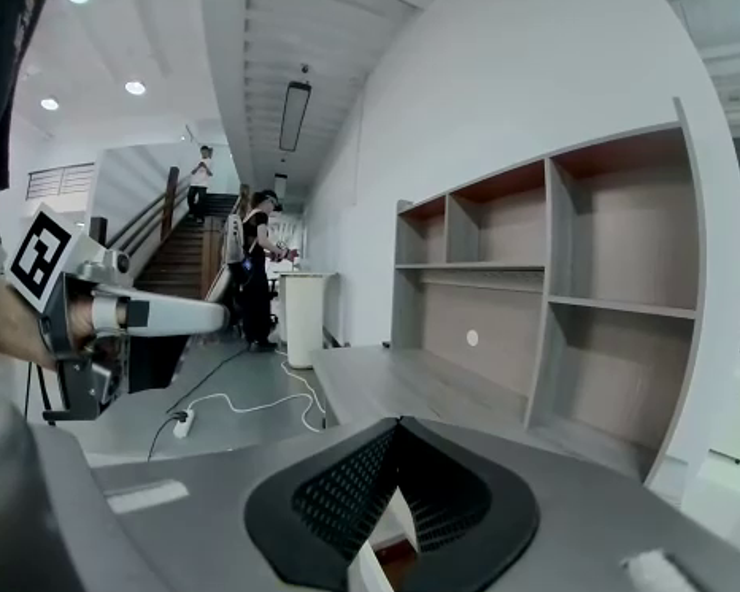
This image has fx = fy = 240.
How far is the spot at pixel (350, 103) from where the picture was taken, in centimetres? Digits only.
215.8
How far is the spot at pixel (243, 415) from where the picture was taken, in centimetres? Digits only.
111.8
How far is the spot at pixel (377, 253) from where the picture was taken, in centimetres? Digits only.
140.7
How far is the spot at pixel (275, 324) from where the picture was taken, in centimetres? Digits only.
333.5
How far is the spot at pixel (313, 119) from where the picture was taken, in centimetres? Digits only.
245.2
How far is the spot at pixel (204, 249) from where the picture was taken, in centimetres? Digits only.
225.1
